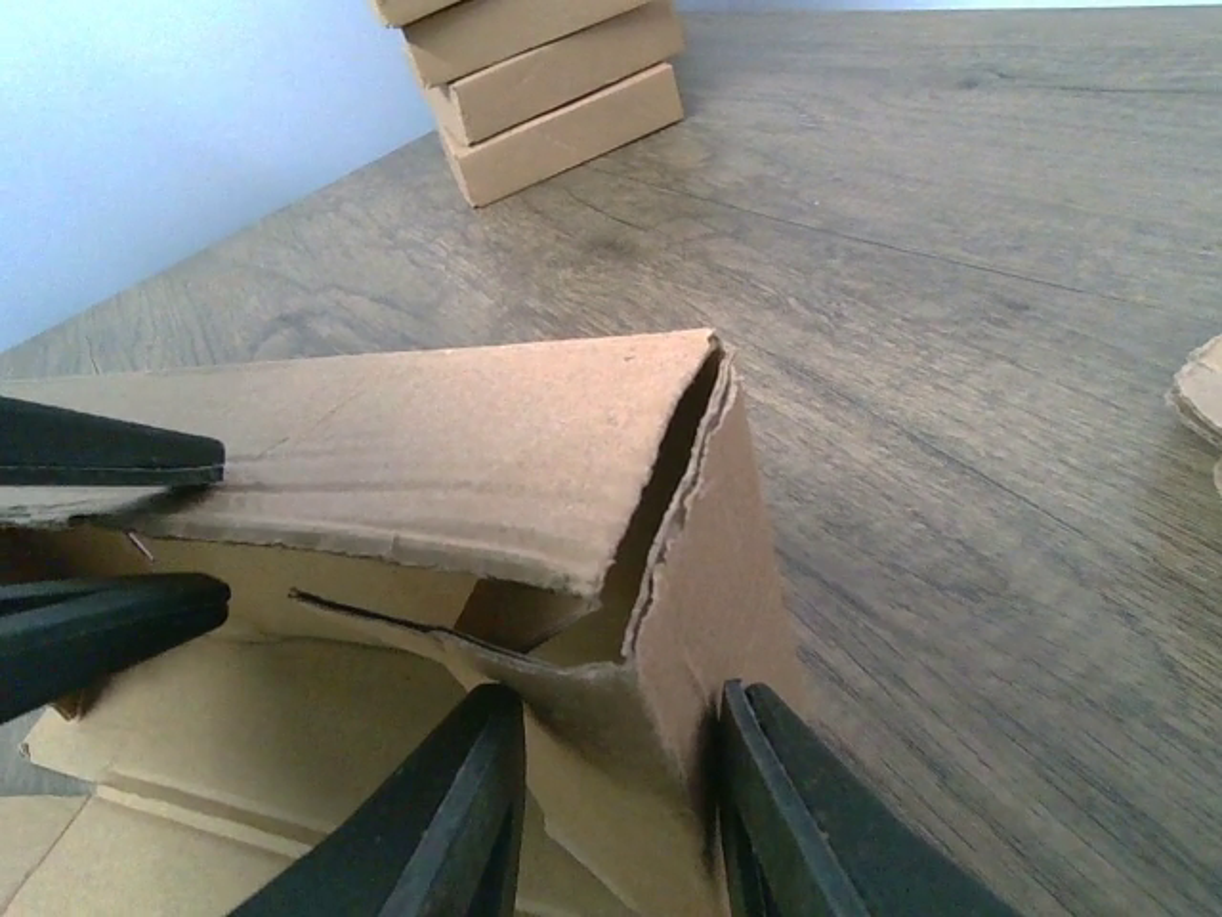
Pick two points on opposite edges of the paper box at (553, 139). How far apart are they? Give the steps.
True span: about 13.6 cm
Edges: (453, 169), (680, 102)
Span in pixels = sqrt((680 - 453)^2 + (169 - 102)^2) = 237 px
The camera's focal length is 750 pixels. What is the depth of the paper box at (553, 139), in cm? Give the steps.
Distance from the camera = focal length * true span / span in pixels = 750 * 13.6 / 237 = 43.0 cm
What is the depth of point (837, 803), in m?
0.062
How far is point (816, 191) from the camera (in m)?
0.320
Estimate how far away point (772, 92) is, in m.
0.429
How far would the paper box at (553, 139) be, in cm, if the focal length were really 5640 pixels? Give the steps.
Distance from the camera = focal length * true span / span in pixels = 5640 * 13.6 / 237 = 323.6 cm
